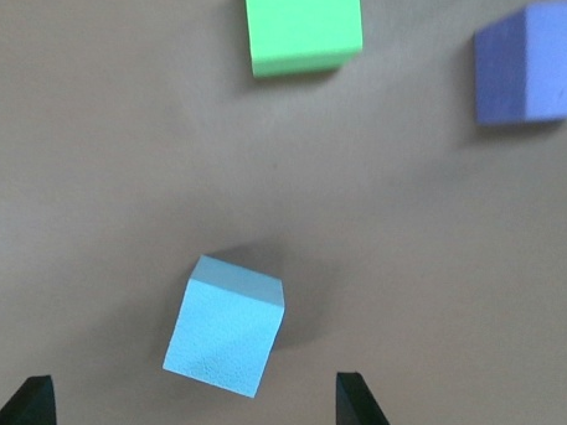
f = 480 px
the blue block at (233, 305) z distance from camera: 11 inches
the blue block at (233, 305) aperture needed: 2 inches
